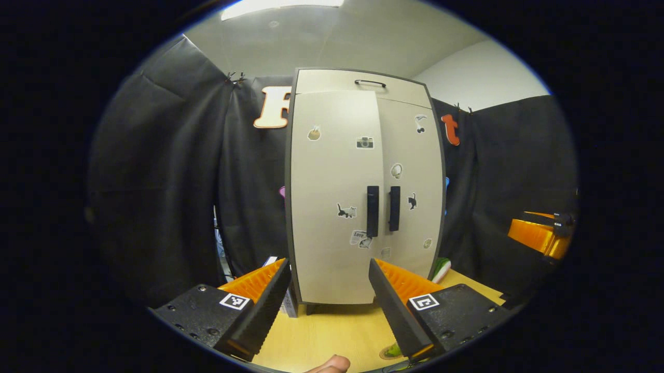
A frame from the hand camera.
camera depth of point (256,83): 71cm
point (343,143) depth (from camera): 45cm
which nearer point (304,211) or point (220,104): Point (304,211)
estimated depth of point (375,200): 43cm
